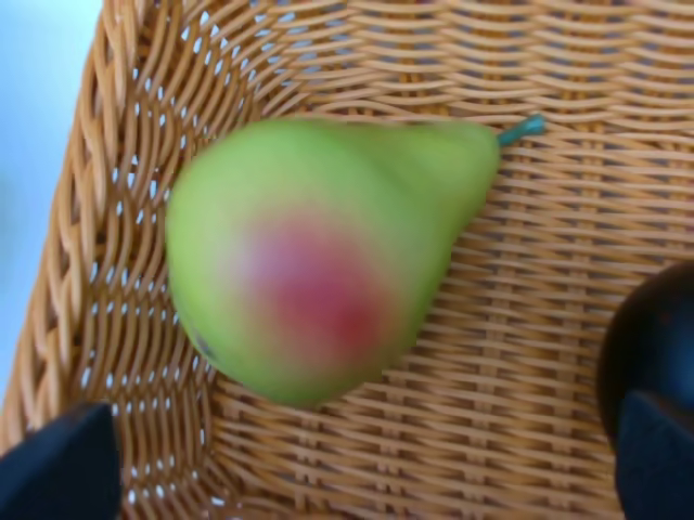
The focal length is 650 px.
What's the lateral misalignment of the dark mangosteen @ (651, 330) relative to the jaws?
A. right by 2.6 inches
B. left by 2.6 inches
A
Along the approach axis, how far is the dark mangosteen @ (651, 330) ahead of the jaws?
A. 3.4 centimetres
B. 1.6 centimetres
A
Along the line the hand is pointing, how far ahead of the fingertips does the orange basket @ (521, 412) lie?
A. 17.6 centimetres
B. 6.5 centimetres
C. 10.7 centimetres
B
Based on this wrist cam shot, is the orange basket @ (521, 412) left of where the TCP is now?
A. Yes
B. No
B
